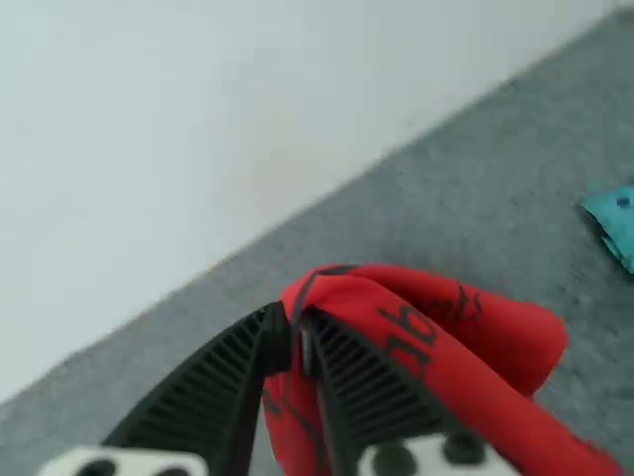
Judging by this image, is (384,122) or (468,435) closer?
(468,435)

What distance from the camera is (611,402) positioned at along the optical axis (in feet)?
1.08

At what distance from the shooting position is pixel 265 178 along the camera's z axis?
0.49 metres

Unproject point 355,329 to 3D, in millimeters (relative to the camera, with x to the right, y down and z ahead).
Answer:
(10, 24, 117)

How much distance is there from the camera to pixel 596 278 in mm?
388

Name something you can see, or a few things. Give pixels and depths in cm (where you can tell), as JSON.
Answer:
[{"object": "cloth", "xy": [436, 342]}, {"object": "white wall", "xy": [198, 118], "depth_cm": 41.3}]

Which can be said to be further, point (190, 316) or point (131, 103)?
point (190, 316)

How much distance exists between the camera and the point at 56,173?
0.38 metres

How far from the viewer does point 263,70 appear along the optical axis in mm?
417

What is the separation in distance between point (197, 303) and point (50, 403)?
16.8 centimetres

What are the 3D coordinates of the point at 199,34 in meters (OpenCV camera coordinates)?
(-0.098, -0.173, 0.379)

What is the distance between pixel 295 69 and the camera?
433 mm

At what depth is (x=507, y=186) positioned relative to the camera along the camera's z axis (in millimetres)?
470

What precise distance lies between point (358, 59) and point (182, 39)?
0.18m

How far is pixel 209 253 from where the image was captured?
0.51m

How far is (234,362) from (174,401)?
0.73 inches

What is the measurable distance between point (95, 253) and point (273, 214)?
0.626ft

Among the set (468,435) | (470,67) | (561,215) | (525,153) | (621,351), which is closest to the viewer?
(468,435)
